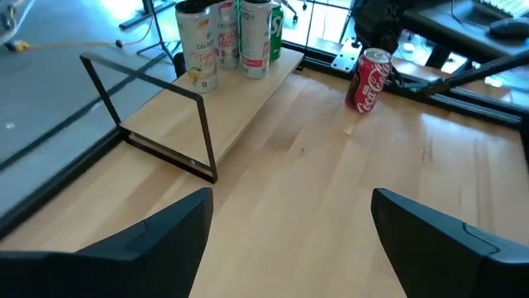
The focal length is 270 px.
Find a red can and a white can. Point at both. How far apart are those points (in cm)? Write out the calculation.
Red can: pixel (374, 63), depth ≈ 49.8 cm
White can: pixel (259, 27), depth ≈ 48.9 cm
Difference across the image ≈ 22.2 cm
Depth difference = 49.8 − 48.9 = 0.9 cm
Total distance = √(difference across the image² + depth difference²) = √(22.2² + 0.9²) = 22.2 cm
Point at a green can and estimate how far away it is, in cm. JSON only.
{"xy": [278, 16], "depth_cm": 53.7}
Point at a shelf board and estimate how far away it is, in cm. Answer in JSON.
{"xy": [166, 121], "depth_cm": 47.9}
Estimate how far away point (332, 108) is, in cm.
59.4
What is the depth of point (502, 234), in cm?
41.0
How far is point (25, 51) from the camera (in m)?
2.232
